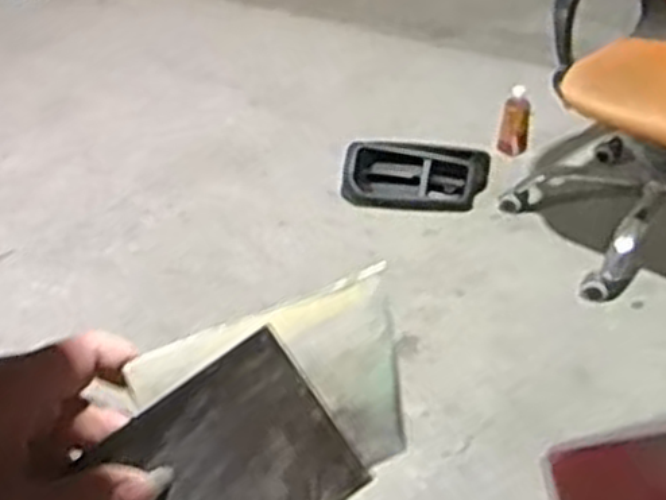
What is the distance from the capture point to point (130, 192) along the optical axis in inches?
95.79

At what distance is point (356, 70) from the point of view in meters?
2.895

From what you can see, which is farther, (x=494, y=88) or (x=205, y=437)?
(x=494, y=88)

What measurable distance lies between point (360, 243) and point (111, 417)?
1959 mm

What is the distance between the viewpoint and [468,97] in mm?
2683

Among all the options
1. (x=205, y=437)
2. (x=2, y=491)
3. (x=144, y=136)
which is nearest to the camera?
(x=2, y=491)

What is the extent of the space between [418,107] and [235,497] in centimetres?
238.2

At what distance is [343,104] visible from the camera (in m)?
2.769

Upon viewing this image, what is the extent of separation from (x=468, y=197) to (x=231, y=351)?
6.917 ft

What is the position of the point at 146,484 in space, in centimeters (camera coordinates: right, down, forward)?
(-7.1, 8.9, 37.5)

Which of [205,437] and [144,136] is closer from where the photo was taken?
[205,437]

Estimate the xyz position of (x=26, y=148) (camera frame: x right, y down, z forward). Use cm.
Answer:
(-82.5, -27.1, 255.7)

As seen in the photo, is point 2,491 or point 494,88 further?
point 494,88

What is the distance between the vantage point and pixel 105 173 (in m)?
2.496

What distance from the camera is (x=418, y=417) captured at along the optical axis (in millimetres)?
1915

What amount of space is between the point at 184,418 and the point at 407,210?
80.60 inches

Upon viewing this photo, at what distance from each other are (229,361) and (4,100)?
255.7cm

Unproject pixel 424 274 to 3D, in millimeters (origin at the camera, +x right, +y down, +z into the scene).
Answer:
(195, 51, 2246)

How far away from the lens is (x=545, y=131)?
102.74 inches

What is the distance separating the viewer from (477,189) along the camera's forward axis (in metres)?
2.506

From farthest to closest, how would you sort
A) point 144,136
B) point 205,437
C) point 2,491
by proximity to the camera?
point 144,136
point 205,437
point 2,491

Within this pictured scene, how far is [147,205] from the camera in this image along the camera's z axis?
239.0 cm

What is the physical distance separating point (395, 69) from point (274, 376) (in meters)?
2.547
